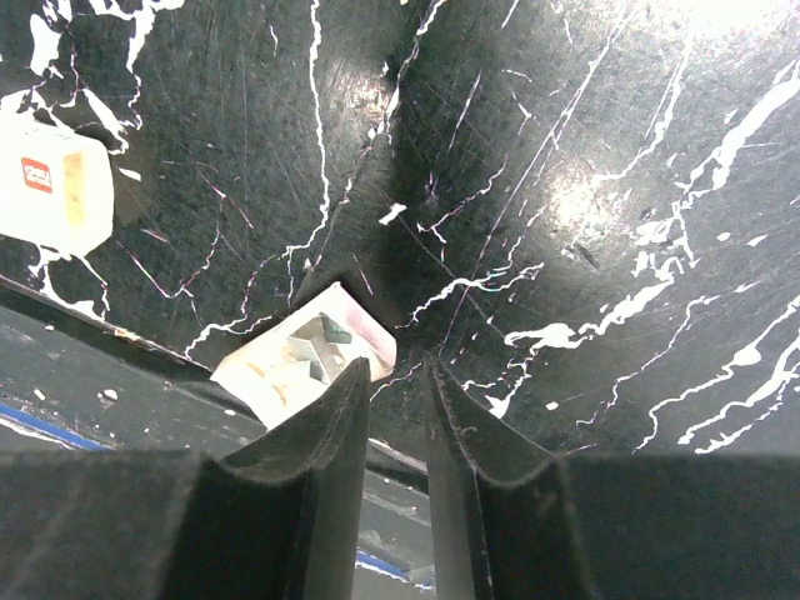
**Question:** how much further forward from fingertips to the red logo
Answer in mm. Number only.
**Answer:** 25

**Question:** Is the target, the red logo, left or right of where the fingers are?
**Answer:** left

